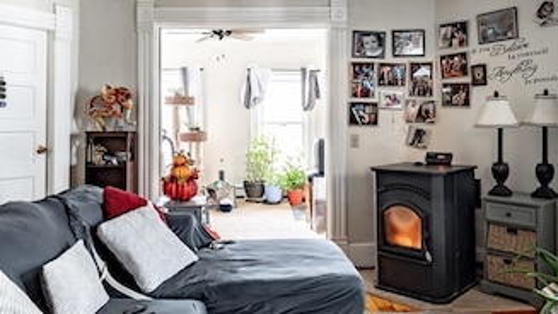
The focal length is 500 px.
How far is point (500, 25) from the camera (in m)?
3.855
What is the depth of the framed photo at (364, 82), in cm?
435.2
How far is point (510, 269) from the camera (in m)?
3.510
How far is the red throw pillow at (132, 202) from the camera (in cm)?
265.2
